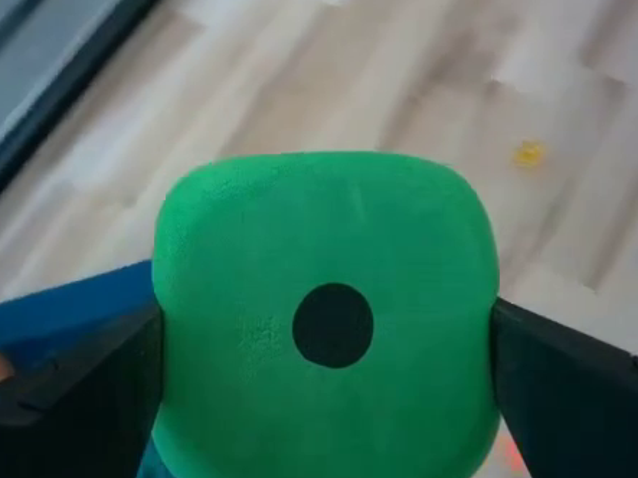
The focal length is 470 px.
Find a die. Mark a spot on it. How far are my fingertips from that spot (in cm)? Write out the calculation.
Where the fingertips would meet: at (328, 314), depth ~ 11.0 cm
Die: at (326, 316), depth ~ 9.7 cm
Forward = object depth - fingertip depth = 9.7 - 11.0 = -1.3 cm
Right of the fingertips ~ -0.2 cm
Down from the fingertips ~ -0.2 cm
Total distance = sqrt(forward**2 + right**2 + down**2) = sqrt((-1.3)**2 + (-0.2)**2 + (-0.2)**2) = 1.3 cm
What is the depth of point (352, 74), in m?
0.363
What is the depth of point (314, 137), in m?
0.351
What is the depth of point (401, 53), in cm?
36.4
